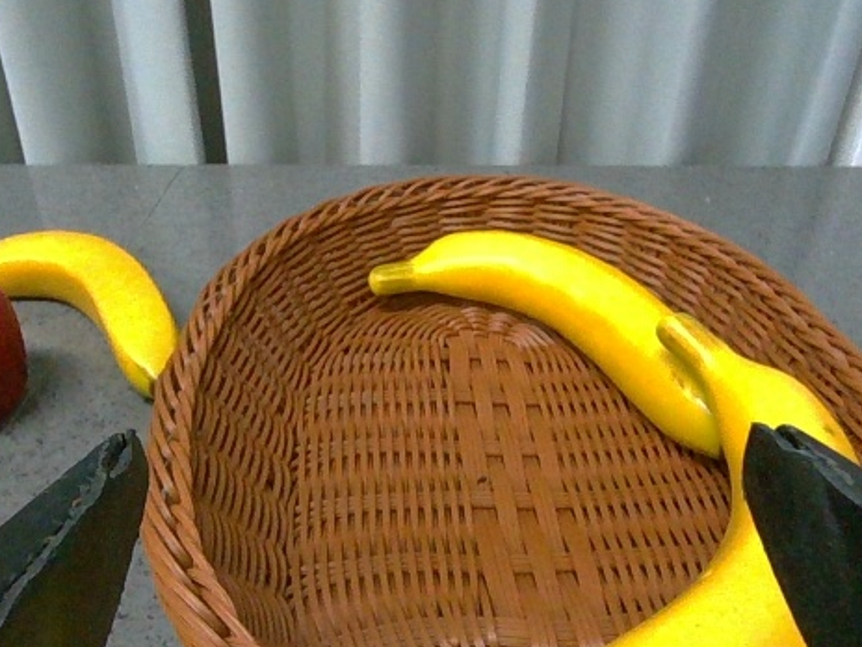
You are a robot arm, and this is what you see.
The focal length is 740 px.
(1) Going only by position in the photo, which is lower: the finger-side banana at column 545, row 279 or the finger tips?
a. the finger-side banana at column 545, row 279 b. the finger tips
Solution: b
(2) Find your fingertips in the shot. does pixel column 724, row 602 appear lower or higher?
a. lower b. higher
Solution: a
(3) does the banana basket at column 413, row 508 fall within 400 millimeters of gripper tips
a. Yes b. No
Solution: a
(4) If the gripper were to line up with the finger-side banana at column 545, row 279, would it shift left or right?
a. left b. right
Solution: b
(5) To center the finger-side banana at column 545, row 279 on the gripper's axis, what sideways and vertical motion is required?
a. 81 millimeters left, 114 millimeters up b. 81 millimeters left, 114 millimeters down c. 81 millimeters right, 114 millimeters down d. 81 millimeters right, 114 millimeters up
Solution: c
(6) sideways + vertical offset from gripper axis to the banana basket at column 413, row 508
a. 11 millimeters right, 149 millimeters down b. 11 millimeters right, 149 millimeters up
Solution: a
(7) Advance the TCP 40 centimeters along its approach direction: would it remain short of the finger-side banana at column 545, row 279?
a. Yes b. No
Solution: b
